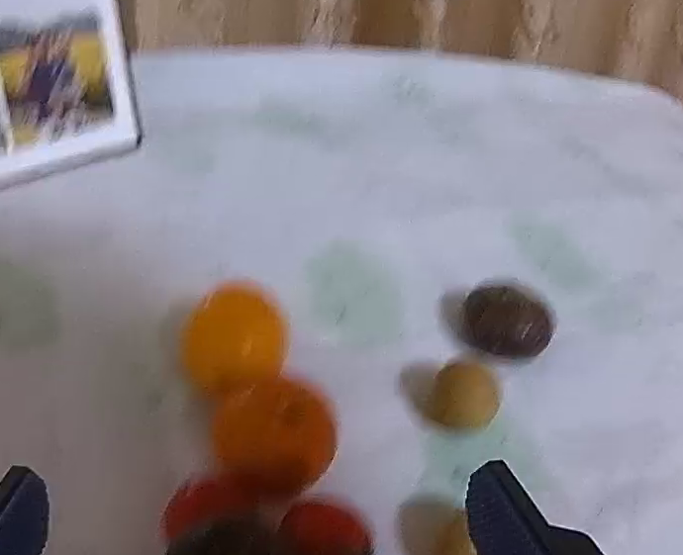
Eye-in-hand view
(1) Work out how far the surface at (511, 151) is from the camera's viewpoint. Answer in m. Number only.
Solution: 0.416
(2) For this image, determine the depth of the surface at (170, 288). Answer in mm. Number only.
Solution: 258
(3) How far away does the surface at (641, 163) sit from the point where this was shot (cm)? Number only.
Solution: 44.5
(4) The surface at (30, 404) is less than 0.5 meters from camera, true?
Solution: Yes
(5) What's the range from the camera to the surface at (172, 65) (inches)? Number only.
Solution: 16.6
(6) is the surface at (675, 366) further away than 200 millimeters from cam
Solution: Yes
